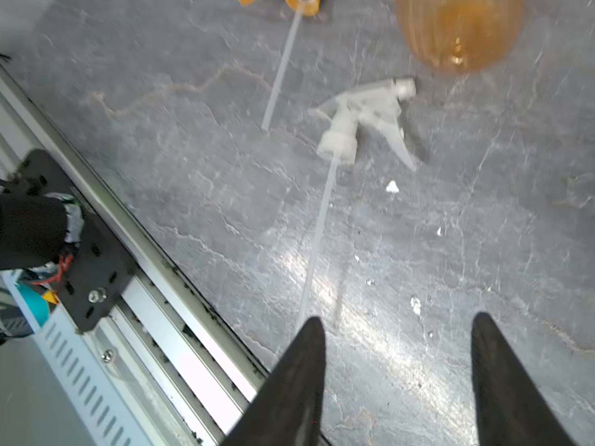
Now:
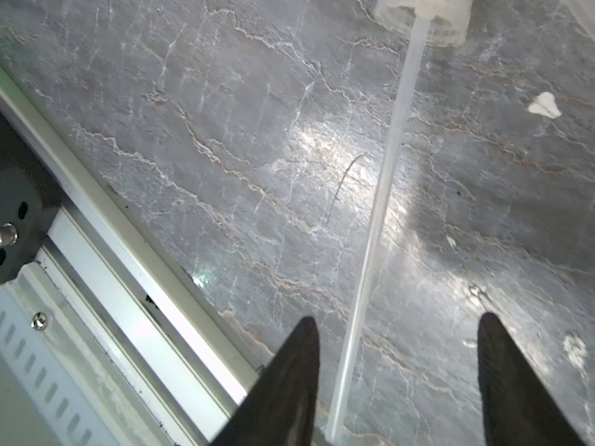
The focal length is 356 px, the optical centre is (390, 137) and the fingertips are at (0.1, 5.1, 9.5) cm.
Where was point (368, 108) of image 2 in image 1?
[317, 196]
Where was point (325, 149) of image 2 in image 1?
[295, 219]
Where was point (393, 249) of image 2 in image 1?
[329, 267]
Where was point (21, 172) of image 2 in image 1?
[116, 253]
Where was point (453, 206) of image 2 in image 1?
[357, 239]
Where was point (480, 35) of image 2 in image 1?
[364, 159]
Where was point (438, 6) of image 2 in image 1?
[342, 150]
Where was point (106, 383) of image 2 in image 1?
[148, 394]
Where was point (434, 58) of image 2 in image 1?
[346, 170]
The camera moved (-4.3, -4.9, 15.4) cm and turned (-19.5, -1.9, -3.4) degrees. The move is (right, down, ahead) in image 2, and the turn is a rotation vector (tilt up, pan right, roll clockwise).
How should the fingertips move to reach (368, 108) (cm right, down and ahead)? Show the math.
Match in image 1: (317, 196)
Lens distortion: small
Corrected for the turn = (317, 196) rotated by (19.5, 1.9, 3.4) degrees = (329, 70)
Disparity in x = 329 − 368 = -39 px
Pixels from centre = 329 − 390 = -61 px
Depth = (focal length × move right − pixels from centre × move ahead) / disparity = (356 × (-4.3) − (-61) × 15.4) / (-39) = (-1530.8 − (-939.4)) / (-39) = -591.4 / (-39) = 15.2 cm
Right of the camera = (x − centre x) × depth / focal length = (368 − 390) × 15.2 / 356 = -0.9 cm
Down from the camera = (y − centre y) × depth / focal length = (108 − 137) × 15.2 / 356 = -1.2 cm
From the fingertips = (right, down, depth) − fingertips = (-0.9, -1.2, 15.2) − (0.1, 5.1, 9.5) = (-1.0, -6.3, 5.7) cm
Between the fingers? no
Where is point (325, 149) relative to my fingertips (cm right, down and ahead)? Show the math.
Match in image 1: (295, 219)
Lens distortion: small, but non-square pixels can throw off triangulation
Estimated depth ≈ 15.1 cm
Right of the camera = (x − centre x) × depth / focal length = (325 − 390) × 15.1 / 356 = -2.8 cm
Down from the camera = (y − centre y) × depth / focal length = (149 − 137) × 15.1 / 356 = 0.5 cm
From the fingertips = (right, down, depth) − fingertips = (-2.8, 0.5, 15.1) − (0.1, 5.1, 9.5) = (-2.9, -4.6, 5.6) cm
Between the fingers? no
